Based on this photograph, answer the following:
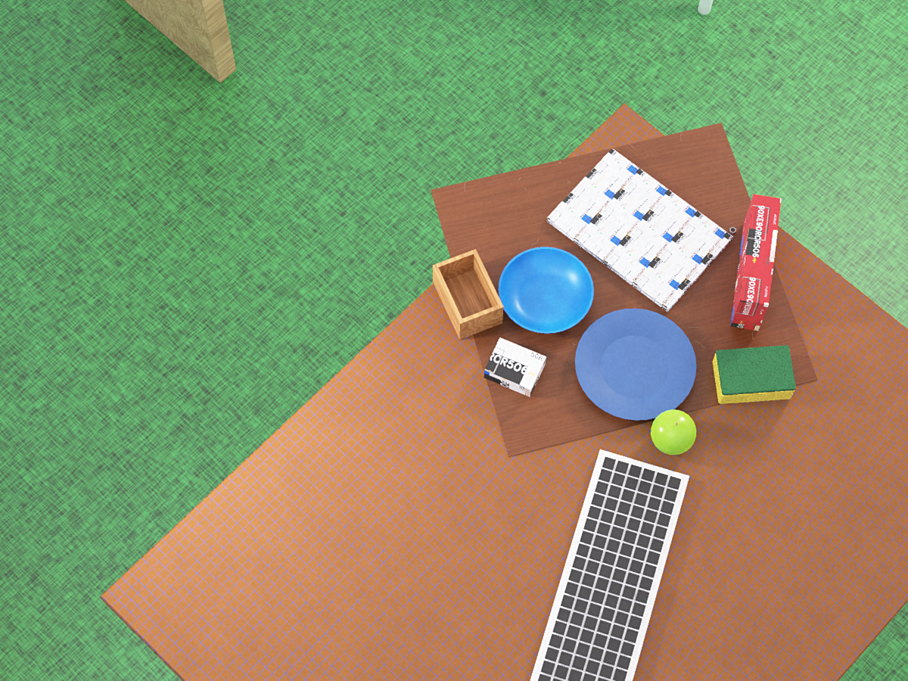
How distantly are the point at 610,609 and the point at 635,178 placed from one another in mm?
670

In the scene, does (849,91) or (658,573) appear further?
(849,91)

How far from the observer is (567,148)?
3.75 metres

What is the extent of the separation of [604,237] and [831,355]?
0.37 meters

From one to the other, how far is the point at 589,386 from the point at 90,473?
1.31 m

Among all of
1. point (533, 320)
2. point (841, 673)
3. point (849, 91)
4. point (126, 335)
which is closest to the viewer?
point (841, 673)

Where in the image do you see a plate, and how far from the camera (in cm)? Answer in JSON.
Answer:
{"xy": [635, 364], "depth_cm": 254.7}

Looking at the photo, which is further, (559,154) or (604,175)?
(559,154)

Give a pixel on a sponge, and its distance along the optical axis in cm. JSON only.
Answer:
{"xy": [754, 374], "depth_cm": 250.3}

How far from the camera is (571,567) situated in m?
2.42

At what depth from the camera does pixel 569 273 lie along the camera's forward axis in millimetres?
2596

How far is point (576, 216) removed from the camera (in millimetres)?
2636

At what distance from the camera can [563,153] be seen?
374.7 centimetres

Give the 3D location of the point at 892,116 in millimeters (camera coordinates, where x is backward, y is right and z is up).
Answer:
(-3789, 942, 482)

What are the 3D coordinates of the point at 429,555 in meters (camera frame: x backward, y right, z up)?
(-2.437, -0.034, -0.298)

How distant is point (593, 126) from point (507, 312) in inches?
51.72

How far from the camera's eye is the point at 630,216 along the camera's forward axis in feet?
8.65

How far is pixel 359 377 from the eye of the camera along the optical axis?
2.54 meters

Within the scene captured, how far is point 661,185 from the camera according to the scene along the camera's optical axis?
2.66 meters
